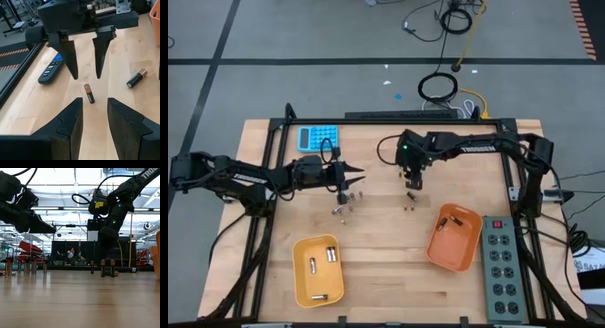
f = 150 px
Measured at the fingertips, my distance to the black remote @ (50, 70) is 292 millimeters.
